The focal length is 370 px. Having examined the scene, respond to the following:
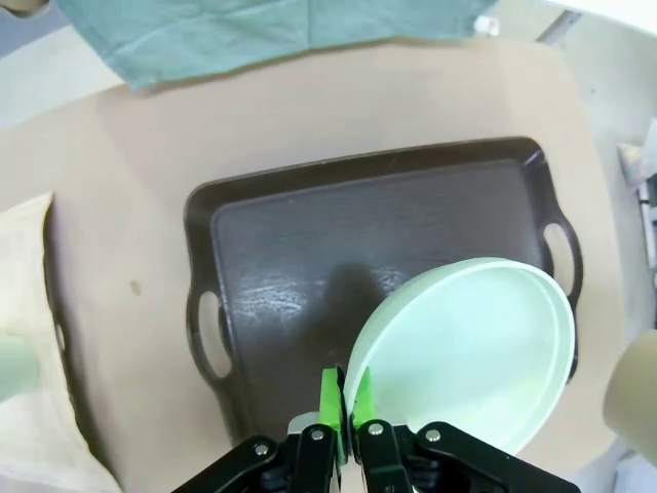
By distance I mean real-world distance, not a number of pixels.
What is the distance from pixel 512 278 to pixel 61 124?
444mm

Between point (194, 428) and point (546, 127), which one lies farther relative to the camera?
point (546, 127)

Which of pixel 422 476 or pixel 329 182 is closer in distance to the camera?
pixel 422 476

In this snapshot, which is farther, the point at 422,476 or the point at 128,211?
the point at 128,211

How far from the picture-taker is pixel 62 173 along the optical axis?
32.7 centimetres

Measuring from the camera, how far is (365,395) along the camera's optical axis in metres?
0.121

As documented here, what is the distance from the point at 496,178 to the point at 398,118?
0.451 feet

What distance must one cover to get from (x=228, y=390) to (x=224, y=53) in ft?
1.102

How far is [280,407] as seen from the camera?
354 millimetres

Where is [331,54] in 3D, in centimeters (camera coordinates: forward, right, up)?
(38.5, 1.1, 22.8)

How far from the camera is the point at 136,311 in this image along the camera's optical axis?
338 mm

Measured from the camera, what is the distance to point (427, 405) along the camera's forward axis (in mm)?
160

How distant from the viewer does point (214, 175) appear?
356mm

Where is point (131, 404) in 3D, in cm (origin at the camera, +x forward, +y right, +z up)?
(33.2, -19.8, -15.6)

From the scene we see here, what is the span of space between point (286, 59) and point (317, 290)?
0.255m

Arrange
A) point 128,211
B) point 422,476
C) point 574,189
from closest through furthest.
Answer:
point 422,476
point 128,211
point 574,189

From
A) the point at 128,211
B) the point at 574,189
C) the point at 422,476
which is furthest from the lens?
the point at 574,189

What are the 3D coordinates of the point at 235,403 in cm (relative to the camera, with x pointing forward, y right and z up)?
(34.9, -8.7, -15.0)

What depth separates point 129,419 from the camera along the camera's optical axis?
33.0 centimetres

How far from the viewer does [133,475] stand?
0.327 meters

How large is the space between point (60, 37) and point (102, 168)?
1072 mm

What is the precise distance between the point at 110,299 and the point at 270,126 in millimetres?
242

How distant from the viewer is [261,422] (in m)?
0.352
